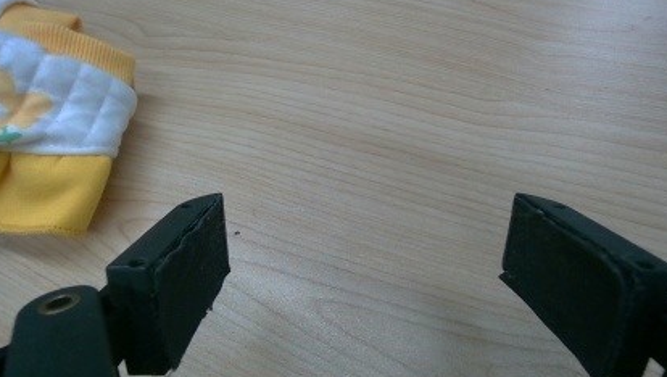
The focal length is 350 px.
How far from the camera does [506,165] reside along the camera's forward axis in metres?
0.153

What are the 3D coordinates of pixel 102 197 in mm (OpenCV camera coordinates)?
(-101, 4, 152)

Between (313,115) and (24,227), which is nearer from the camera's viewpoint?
(24,227)

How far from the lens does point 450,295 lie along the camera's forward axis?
0.399ft

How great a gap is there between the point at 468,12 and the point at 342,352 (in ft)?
0.715

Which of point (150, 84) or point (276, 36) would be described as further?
point (276, 36)

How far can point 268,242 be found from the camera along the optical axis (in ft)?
0.448

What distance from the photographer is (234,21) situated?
229mm

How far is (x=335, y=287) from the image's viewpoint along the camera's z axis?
12.5 cm

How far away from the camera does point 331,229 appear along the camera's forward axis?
139 mm

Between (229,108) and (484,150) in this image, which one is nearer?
(484,150)

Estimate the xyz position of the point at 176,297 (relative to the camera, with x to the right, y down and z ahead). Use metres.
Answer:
(-0.031, 0.022, 0.069)

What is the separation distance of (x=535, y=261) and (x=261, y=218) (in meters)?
0.098

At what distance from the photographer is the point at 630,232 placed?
13.2 centimetres

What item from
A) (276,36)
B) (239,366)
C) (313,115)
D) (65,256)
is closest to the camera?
(239,366)

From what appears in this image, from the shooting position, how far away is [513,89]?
0.593 feet

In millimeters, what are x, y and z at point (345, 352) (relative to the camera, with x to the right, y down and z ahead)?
(4, 53, 113)

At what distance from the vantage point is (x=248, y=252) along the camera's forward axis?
0.441ft

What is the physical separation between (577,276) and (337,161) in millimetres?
104

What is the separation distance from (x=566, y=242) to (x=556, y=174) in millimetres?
91

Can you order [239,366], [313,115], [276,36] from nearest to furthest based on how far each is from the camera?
[239,366], [313,115], [276,36]

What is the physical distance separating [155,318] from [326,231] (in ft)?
0.266

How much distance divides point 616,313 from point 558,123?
0.130 metres
